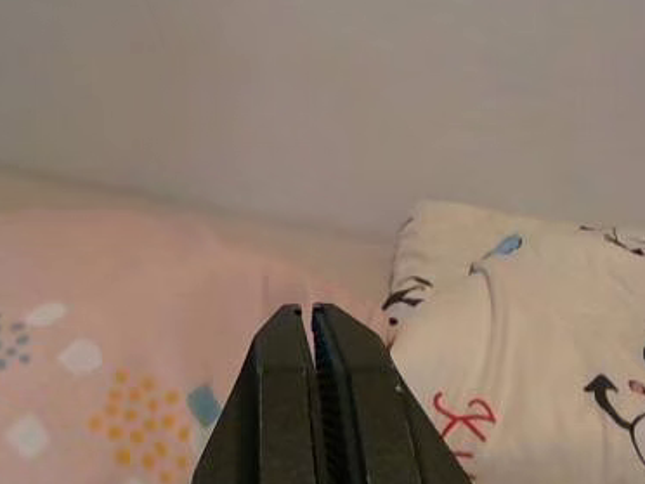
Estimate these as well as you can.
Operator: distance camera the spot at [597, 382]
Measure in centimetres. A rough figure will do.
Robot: The depth is 53 centimetres.
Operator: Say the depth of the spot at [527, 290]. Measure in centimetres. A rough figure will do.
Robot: Approximately 64 centimetres.
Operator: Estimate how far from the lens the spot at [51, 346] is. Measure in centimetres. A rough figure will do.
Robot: Its depth is about 36 centimetres.
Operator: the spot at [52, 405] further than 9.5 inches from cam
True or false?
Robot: True.
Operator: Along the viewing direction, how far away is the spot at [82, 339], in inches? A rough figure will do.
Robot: I'd estimate 15 inches.
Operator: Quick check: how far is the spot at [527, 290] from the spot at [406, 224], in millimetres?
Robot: Just about 378 millimetres.
